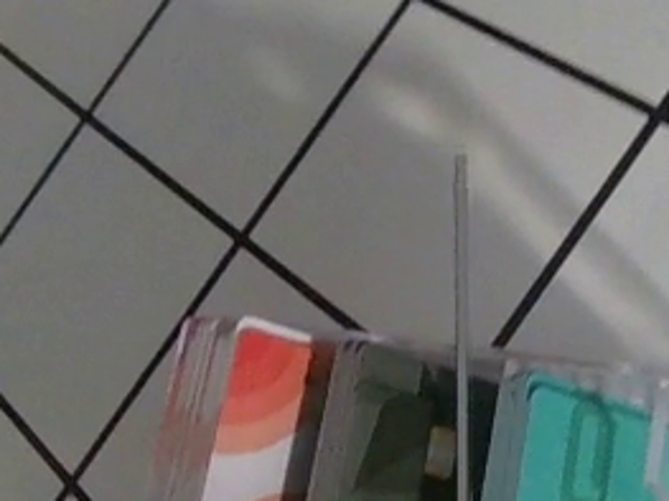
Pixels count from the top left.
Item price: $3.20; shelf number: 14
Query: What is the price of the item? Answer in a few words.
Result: $3.20
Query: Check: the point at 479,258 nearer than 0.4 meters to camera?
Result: Yes.
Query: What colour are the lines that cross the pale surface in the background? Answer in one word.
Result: Black
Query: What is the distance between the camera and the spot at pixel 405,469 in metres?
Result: 0.221
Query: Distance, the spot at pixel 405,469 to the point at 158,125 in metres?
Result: 0.197
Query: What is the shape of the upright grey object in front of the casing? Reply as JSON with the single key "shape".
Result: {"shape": "long thin rod"}
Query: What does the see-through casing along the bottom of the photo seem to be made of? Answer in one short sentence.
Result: It seems to be made of clear plastic.
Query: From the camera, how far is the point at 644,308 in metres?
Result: 0.259
